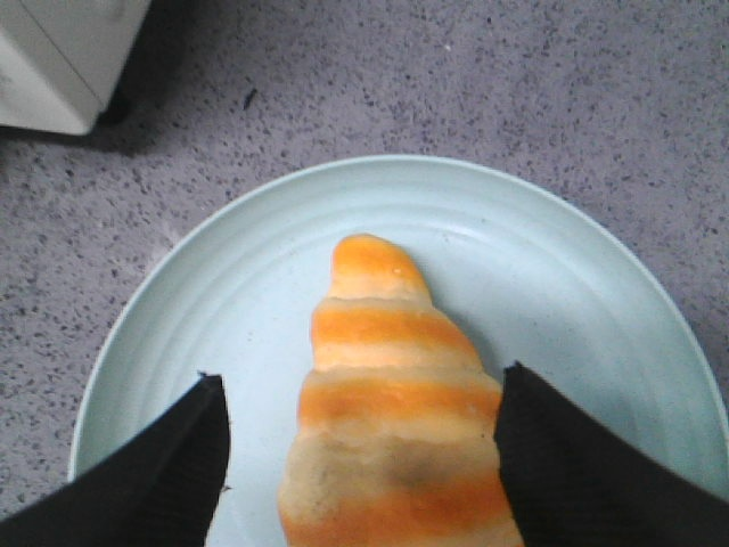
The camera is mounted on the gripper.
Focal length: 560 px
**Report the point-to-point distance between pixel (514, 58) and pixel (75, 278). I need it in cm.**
Straight line: 20.9 cm.

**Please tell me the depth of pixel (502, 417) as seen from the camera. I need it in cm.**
11.2 cm, roughly.

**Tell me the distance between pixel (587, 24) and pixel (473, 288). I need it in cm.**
It comes to 14.2 cm.

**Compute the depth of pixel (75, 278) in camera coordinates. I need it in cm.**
I'd say 22.3 cm.

